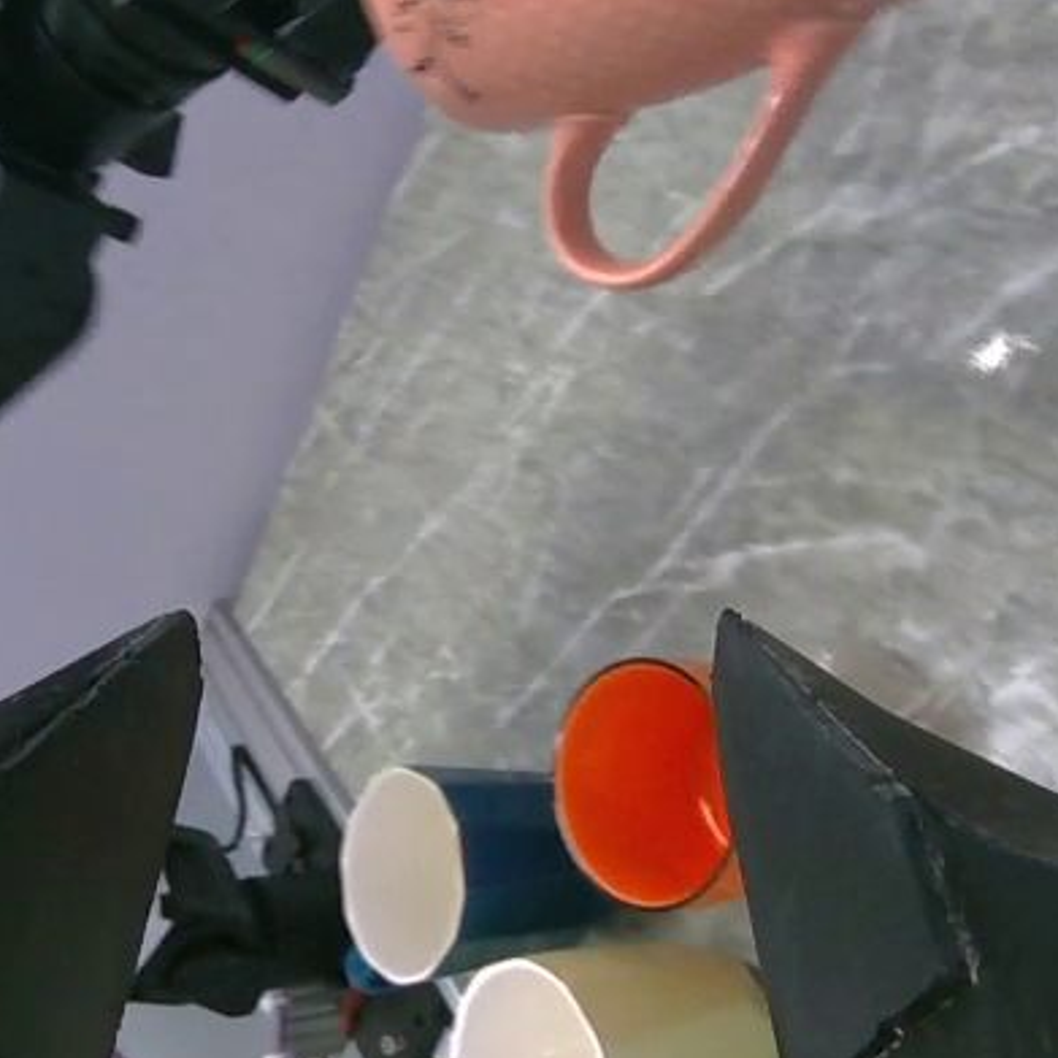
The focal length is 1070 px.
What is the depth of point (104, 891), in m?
0.11
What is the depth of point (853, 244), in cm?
44.0
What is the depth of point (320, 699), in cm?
70.6
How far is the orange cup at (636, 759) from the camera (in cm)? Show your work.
Physical span ≈ 8.5 cm
Opposite edges: (622, 663), (659, 906)
Span in pixels = √((659 − 622)² + (906 − 663)²) = 246 px
Depth = focal length × physical span ÷ span in pixels = 1070 × 8.5 ÷ 246 = 37.0 cm
